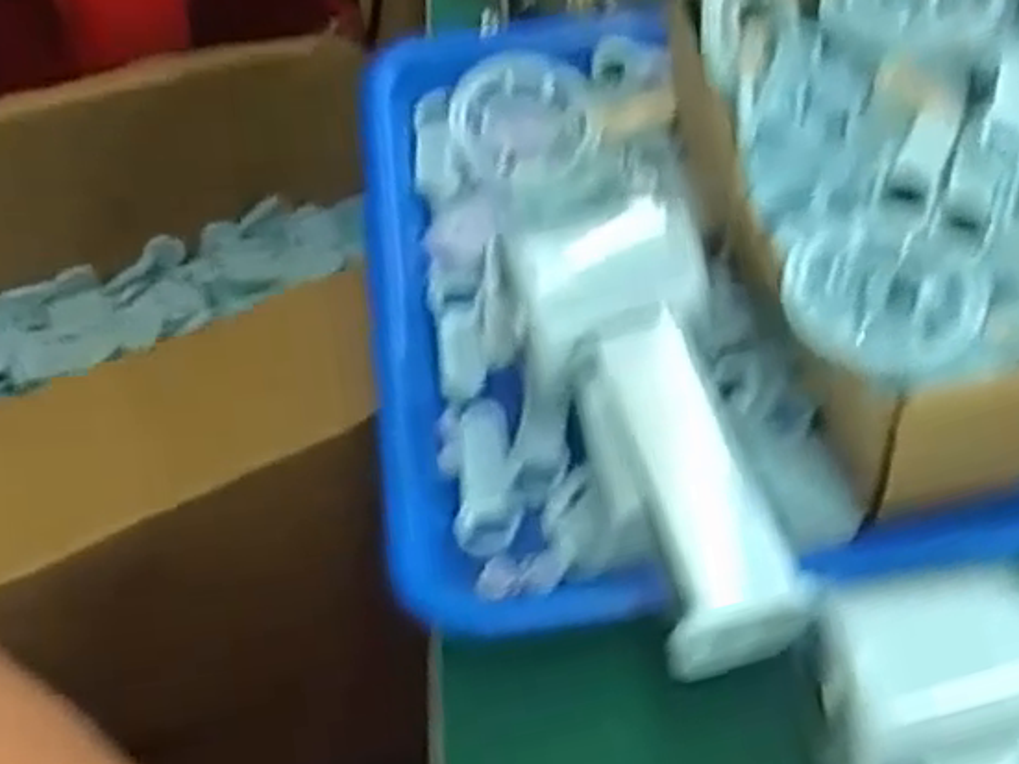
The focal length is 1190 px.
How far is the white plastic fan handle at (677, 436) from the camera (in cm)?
36.1
